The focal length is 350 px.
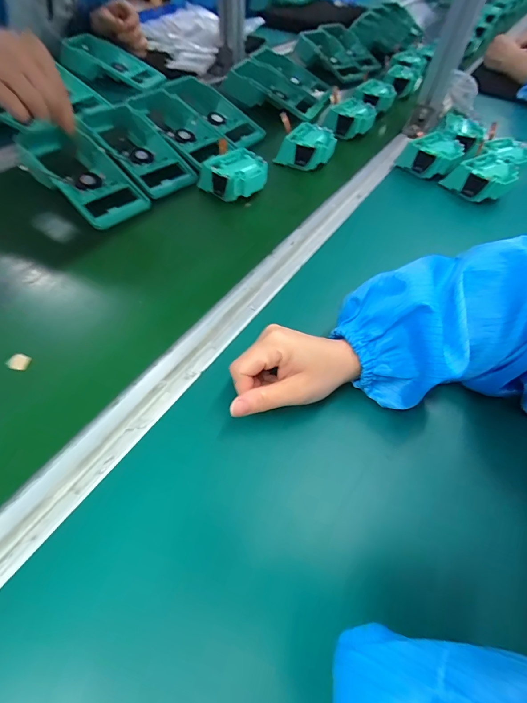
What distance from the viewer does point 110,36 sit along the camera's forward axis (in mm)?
689

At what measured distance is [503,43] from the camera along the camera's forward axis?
858 mm

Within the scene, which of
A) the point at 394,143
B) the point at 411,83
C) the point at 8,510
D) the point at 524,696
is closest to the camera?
the point at 524,696

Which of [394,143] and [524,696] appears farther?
[394,143]

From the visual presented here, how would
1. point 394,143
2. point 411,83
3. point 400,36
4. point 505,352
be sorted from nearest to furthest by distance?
point 505,352 → point 394,143 → point 411,83 → point 400,36

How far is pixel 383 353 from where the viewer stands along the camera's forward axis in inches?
11.08

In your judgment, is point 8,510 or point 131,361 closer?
point 8,510

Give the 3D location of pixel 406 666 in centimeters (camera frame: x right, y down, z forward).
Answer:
(4.5, 9.9, 11.0)

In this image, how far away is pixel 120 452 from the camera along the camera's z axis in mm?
268

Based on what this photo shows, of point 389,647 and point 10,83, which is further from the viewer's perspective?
point 10,83

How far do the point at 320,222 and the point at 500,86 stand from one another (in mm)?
753

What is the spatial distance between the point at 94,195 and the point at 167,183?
9.8cm

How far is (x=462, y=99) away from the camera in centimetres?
63.0

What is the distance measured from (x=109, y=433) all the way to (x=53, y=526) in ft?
0.228

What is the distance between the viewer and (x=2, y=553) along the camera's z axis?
22.4 cm

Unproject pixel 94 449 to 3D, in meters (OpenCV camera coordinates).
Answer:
(-0.128, 0.075, 0.268)

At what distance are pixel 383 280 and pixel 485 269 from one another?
0.089 m

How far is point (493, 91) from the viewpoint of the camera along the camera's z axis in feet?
2.654

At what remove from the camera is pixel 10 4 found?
59.5 centimetres

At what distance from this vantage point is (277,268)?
0.407 meters

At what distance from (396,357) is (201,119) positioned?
1.669 ft

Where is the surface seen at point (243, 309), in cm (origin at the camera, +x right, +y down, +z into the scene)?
(-2.0, -4.3, 36.3)

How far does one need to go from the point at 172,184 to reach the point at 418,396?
420 millimetres
